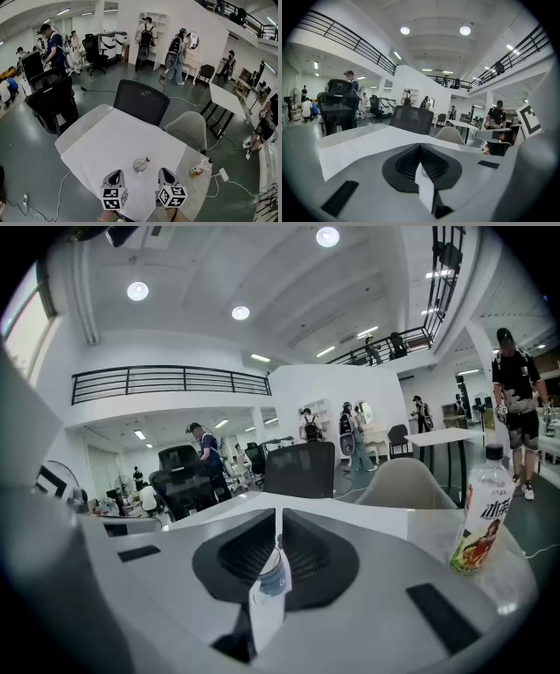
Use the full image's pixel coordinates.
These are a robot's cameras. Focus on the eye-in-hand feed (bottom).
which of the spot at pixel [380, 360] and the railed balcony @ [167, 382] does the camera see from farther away the spot at pixel [380, 360]
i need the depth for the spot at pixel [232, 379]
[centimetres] 387.0 cm
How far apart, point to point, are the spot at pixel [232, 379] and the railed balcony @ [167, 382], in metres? 1.961 m
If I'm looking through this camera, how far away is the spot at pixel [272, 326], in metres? 4.481 m
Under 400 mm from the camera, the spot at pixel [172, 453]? no
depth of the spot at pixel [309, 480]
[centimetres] 57.2 cm
